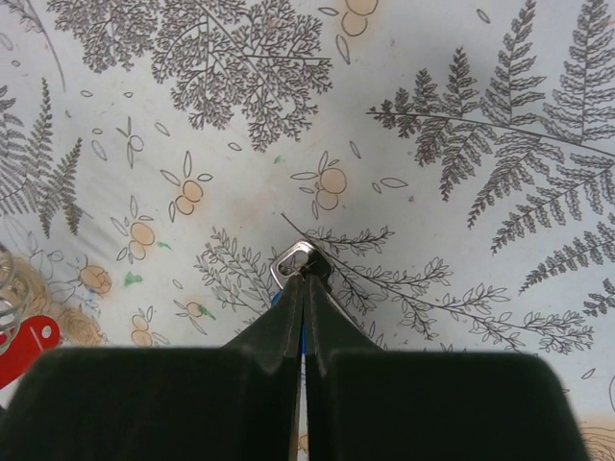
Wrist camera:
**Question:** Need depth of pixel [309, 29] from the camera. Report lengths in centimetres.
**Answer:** 12.6 centimetres

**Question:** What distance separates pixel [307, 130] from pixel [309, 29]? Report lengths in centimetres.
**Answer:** 3.3 centimetres

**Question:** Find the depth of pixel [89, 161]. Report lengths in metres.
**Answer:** 0.169 metres

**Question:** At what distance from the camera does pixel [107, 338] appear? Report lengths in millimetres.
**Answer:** 206 millimetres

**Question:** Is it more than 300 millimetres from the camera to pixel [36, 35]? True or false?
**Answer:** False

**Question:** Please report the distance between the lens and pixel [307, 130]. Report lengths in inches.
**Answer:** 5.4 inches

